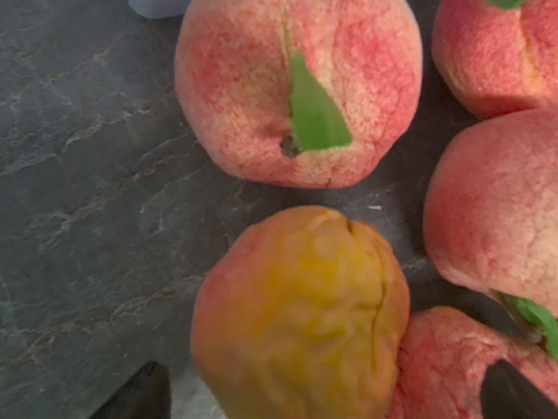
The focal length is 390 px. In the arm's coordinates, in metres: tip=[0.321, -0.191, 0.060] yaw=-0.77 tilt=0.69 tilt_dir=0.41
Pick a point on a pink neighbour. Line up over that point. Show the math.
Pink neighbour: at (438, 408)
Going straight down, the gripper lands at: (324, 377)
Gap right in the image ≈ 0.038 m
Gap up in the image ≈ -0.015 m
Image right, in the arm's axes = (cos(yaw), sin(yaw)) = (cos(-0.77), sin(-0.77)) = (0.718, -0.696)
Image up, in the arm's axes = (-sin(yaw), cos(yaw)) = (0.696, 0.718)
Move = gap right × image right + gap up × image up = 0.038 × (0.718, -0.696) + (-0.015) × (0.696, 0.718) = (0.017, -0.037) m
New position = tip + move = (0.321, -0.191) + (0.017, -0.037) = (0.338, -0.228) m
Length of the move = √(0.017² + (-0.037)²) = 0.041 m
Lined up to begin with (within 0.02 m)? 0.041 ≥ 0.02, so no
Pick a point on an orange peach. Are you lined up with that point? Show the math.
Orange peach: at (300, 330)
Going straight down, the gripper lands at: (324, 377)
Gap right in the image ≈ -0.008 m
Gap up in the image ≈ 0.012 m
Image right, in the arm's axes = (cos(yaw), sin(yaw)) = (cos(-0.77), sin(-0.77)) = (0.718, -0.696)
Image up, in the arm's axes = (-sin(yaw), cos(yaw)) = (0.696, 0.718)
Move = gap right × image right + gap up × image up = -0.008 × (0.718, -0.696) + 0.012 × (0.696, 0.718) = (0.003, 0.014) m
New position = tip + move = (0.321, -0.191) + (0.003, 0.014) = (0.324, -0.177) m
Length of the move = √(0.003² + 0.014²) = 0.014 m
Lined up (within 0.02 m)? 0.014 < 0.02, so yes
